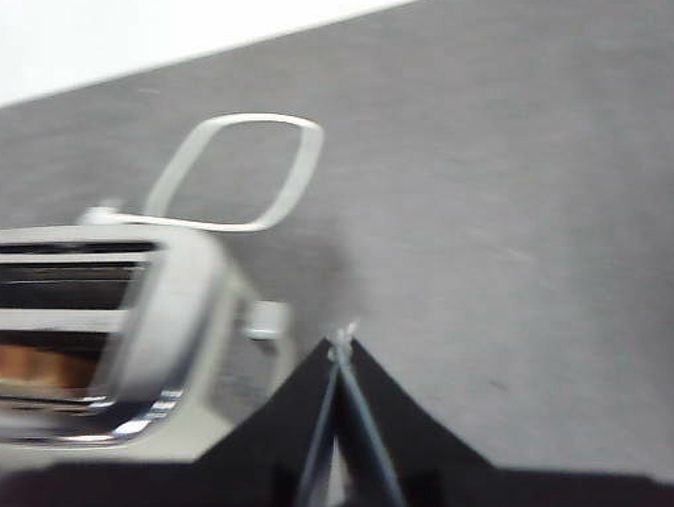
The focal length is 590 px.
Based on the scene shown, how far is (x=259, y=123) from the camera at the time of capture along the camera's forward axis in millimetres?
716

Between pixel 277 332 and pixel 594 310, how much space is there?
0.887ft

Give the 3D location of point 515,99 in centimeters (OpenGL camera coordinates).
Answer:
(19.2, 16.6, -63.4)

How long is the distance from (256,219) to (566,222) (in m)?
0.313

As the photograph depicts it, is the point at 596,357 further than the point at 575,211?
No

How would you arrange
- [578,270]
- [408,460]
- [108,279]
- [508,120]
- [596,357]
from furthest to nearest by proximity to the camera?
1. [508,120]
2. [578,270]
3. [596,357]
4. [108,279]
5. [408,460]

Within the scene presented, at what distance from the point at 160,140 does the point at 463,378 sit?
475 mm

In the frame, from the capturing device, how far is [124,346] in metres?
0.374

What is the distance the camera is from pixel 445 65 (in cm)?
68.7

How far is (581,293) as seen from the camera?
50.7 centimetres

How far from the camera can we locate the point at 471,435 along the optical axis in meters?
0.473

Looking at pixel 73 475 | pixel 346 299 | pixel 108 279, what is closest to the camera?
pixel 73 475

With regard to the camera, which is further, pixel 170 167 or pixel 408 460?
pixel 170 167

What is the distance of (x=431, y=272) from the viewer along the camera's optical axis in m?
0.555

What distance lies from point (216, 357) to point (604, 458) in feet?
0.958

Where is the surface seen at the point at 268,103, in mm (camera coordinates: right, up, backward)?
(-85, 185, -731)

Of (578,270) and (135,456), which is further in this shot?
(578,270)

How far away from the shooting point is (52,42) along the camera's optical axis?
794 millimetres

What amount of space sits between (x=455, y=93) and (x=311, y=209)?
210mm

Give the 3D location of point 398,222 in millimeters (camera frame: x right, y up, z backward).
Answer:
(62, 31, -592)

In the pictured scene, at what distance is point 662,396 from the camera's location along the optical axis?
0.452 m

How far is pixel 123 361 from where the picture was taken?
0.369 m

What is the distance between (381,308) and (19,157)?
0.550m
